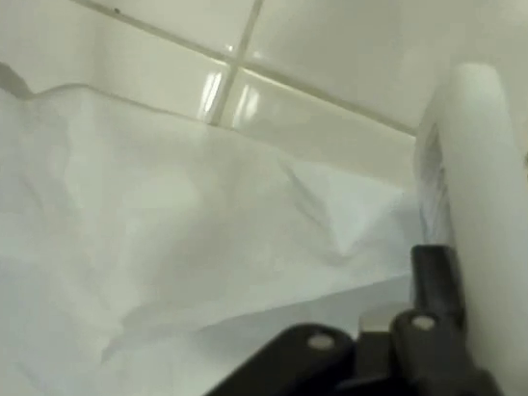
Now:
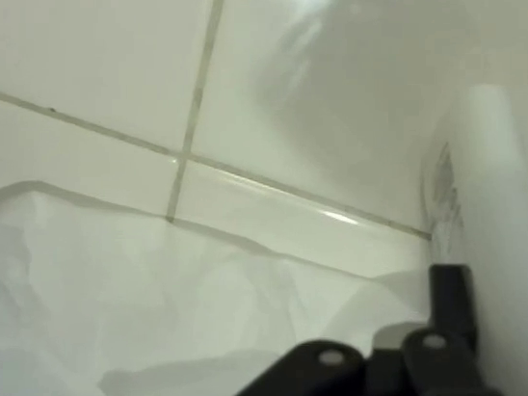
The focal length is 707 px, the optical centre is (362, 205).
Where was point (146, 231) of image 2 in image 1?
[189, 137]
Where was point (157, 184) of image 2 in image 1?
[206, 89]
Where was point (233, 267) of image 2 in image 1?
[272, 173]
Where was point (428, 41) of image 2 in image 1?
out of view
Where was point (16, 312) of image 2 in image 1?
[44, 218]
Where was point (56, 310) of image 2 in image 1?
[87, 216]
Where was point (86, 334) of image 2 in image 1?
[114, 243]
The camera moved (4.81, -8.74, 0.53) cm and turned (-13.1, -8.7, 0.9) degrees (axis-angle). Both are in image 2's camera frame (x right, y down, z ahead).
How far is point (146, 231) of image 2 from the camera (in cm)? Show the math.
In image 1: (189, 137)
Lens distortion: small
Without the rotation = (189, 137) rotated by (13.1, 8.7, -0.9) degrees = (292, -27)
Shift in y = -27 − 231 = -258 px
Pixels from centre = -27 − 205 = -232 px
Depth = (focal length × move down − pixels from centre × move ahead) ÷ shift = (707 × (-8.74) − (-232) × 0.53) ÷ (-258) = (-6179.18 − (-122.96)) ÷ (-258) = -6056.22 ÷ (-258) = 23.5 cm
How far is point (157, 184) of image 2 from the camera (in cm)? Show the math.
In image 1: (206, 89)
Lens distortion: small
Without the rotation = (206, 89) rotated by (13.1, 8.7, -0.9) degrees = (306, -80)
Shift in y = -80 − 184 = -264 px
Pixels from centre = -80 − 205 = -285 px
Depth = (focal length × move down − pixels from centre × move ahead) ÷ shift = (707 × (-8.74) − (-285) × 0.53) ÷ (-264) = (-6179.18 − (-151.05)) ÷ (-264) = -6028.13 ÷ (-264) = 22.8 cm
